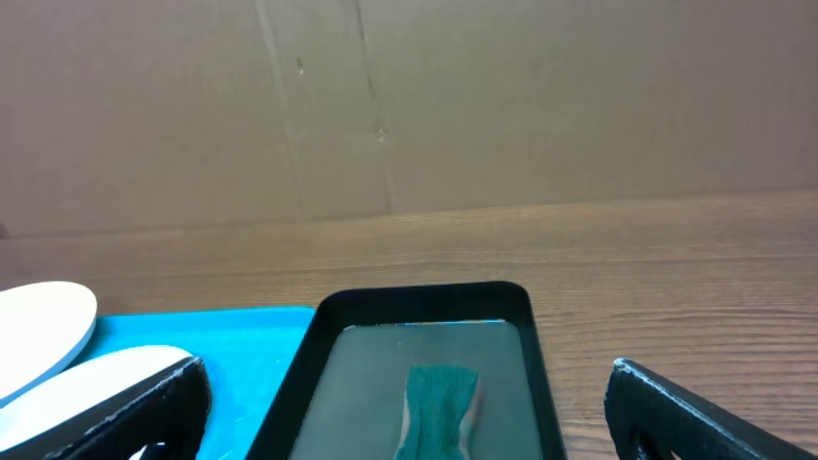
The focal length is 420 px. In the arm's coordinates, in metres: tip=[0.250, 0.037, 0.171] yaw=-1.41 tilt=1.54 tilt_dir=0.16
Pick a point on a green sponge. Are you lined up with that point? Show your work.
Green sponge: pixel (437, 401)
Going straight down, the gripper lands: below the image
Offset right in the image ≈ -0.001 m
Offset up in the image ≈ 0.129 m
Image right, in the arm's axes = (cos(yaw), sin(yaw)) = (cos(-1.41), sin(-1.41)) = (0.160, -0.987)
Image up, in the arm's axes = (-sin(yaw), cos(yaw)) = (0.987, 0.160)
Move = offset right × image right + offset up × image up = -0.001 × (0.160, -0.987) + 0.129 × (0.987, 0.160) = (0.127, 0.022) m
Target = tip + move = (0.250, 0.037) + (0.127, 0.022) = (0.377, 0.059) m
Length of the move = √(0.127² + 0.022²) = 0.129 m
Lined up (within 0.02 m)? 0.129 ≥ 0.02, so no
